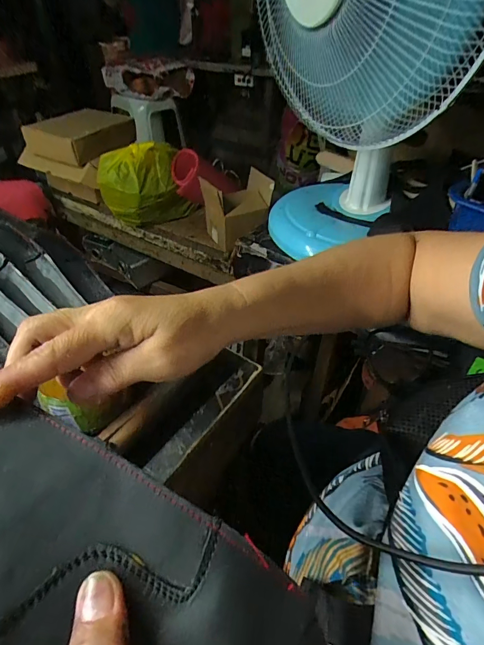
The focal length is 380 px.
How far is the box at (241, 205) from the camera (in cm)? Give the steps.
Endpoints: (252, 167), (225, 252)
Actual span ≈ 23.9 cm
Span in pixels = √((252 - 225)² + (252 - 167)²) = 89 px
Depth = focal length · actual span / span in pixels = 380 · 23.9 / 89 = 102.0 cm
